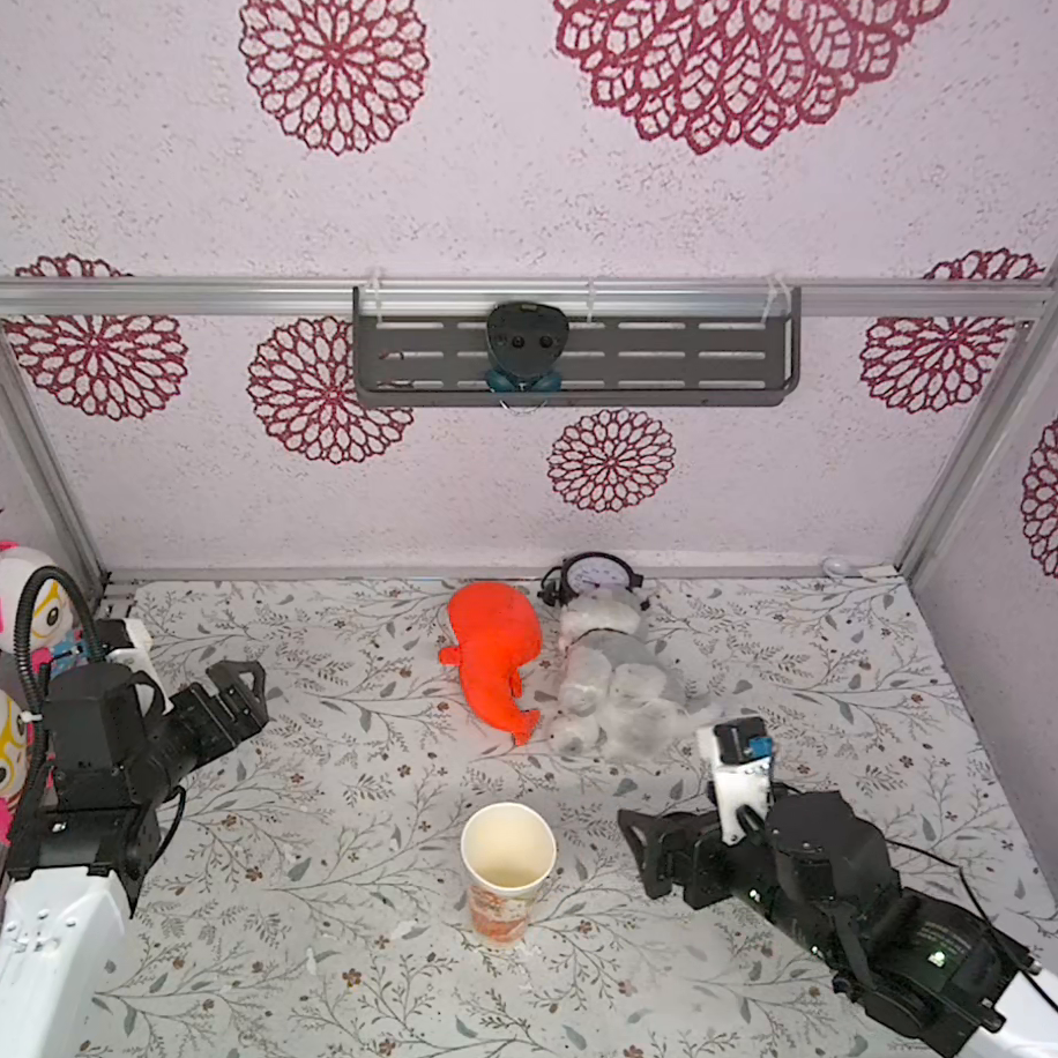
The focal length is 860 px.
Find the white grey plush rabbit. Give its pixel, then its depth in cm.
(616, 698), 96.6 cm
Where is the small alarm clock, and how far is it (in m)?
(580, 572), 1.216 m
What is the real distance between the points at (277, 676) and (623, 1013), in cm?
58.8
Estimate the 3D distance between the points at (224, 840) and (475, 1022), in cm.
34.5
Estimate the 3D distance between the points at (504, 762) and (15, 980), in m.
0.638
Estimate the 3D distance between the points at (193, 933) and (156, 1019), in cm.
8.9
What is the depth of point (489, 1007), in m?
0.857
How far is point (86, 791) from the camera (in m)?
0.602
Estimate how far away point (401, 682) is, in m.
1.121
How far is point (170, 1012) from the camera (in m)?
0.854
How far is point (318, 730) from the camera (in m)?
1.073
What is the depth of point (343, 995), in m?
0.866
